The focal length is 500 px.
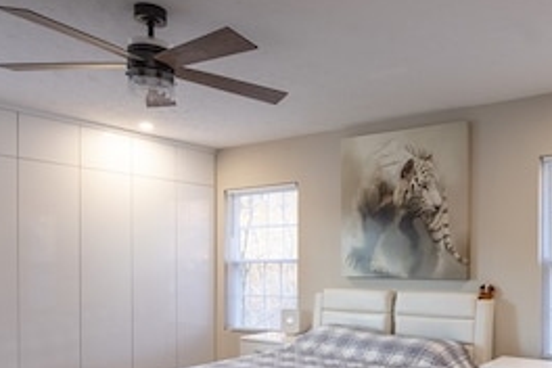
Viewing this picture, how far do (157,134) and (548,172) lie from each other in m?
3.65

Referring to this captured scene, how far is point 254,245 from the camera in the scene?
5.59m

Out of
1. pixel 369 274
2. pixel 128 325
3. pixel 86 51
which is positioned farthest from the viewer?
pixel 128 325

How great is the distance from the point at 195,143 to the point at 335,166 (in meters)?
1.60

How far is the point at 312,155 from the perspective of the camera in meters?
5.02

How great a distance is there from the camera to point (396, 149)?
422cm

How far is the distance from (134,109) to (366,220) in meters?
2.05

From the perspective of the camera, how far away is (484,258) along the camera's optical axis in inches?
142

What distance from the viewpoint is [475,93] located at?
358 cm

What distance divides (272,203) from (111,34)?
2601mm

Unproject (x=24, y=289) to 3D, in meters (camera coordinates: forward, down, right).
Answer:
(4.64, 0.89, -1.87)

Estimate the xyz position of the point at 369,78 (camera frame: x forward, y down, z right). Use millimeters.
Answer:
(3509, -697, 661)

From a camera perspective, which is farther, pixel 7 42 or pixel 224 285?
pixel 224 285

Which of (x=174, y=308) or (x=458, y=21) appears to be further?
(x=174, y=308)

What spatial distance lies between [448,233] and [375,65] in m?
1.41

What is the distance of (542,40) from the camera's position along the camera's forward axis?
8.77 feet

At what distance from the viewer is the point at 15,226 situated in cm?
468

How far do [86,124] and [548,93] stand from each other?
3.87 m

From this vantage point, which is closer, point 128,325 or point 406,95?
point 406,95

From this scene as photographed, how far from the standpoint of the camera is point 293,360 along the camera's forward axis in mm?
3679

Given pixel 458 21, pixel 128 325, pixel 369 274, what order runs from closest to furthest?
pixel 458 21, pixel 369 274, pixel 128 325

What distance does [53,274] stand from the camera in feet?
15.7

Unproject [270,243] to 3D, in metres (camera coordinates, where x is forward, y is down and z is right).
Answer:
(5.43, 0.64, 0.00)
